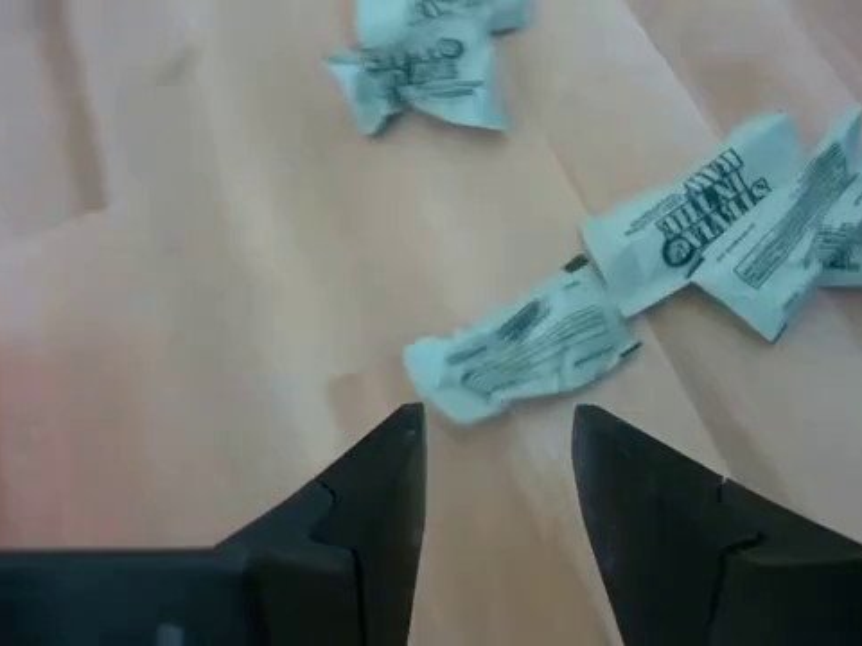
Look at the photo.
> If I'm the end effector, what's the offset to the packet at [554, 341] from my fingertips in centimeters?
1.7 centimeters right, 0.2 centimeters up and 4.2 centimeters forward
